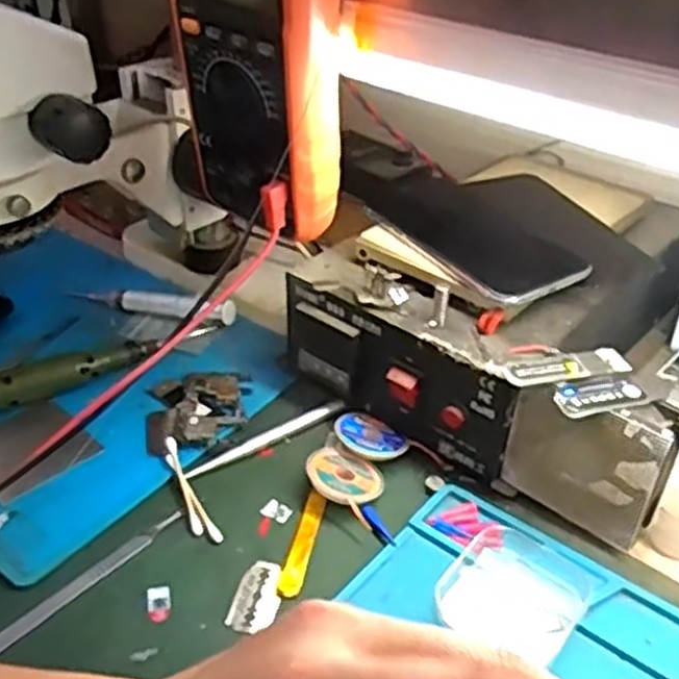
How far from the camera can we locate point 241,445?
0.493 metres

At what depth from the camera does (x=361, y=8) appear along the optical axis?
0.382 metres

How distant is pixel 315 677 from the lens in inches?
6.98

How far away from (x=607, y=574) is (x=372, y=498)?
0.428ft

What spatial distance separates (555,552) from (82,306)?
0.386 meters

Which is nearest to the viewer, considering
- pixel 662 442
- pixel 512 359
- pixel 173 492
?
pixel 662 442

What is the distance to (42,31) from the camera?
40.6cm

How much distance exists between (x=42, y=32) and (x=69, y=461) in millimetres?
232

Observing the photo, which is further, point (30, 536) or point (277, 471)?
point (277, 471)

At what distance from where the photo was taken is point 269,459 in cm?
48.8

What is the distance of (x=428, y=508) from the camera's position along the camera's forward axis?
451 millimetres

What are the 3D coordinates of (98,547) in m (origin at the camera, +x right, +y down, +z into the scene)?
(-0.130, 0.113, 0.430)

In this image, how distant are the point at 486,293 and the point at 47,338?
0.332 metres

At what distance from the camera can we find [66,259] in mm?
653

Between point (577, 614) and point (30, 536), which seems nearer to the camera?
point (577, 614)

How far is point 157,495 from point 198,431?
5.0 cm

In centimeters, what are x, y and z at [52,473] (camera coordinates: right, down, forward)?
(-16.5, 7.7, 45.7)

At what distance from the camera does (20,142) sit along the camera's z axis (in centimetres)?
43.4

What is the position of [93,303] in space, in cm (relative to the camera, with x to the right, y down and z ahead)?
(-18.8, -2.7, 60.9)

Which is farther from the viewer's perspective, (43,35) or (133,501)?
(133,501)

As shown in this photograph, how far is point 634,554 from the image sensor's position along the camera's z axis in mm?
429

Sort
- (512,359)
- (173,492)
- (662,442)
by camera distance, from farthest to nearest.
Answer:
(173,492) > (512,359) > (662,442)

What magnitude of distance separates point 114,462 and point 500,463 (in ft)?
0.758
